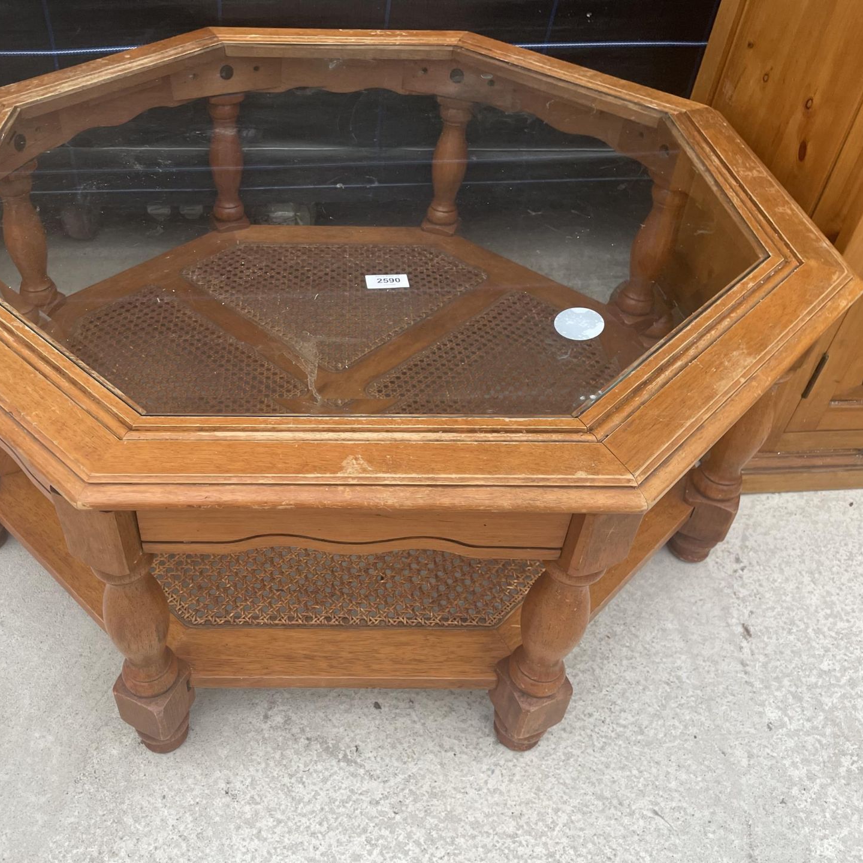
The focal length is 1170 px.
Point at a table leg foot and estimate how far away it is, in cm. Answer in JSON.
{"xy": [525, 710], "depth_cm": 109.5}
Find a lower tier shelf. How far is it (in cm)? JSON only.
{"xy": [310, 621], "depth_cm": 117.4}
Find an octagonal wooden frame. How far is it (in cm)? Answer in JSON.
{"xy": [325, 457], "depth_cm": 87.2}
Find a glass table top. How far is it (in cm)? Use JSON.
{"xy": [352, 245], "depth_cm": 118.5}
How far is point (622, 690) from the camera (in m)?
1.219
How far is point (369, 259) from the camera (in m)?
1.157
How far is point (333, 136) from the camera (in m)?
1.298
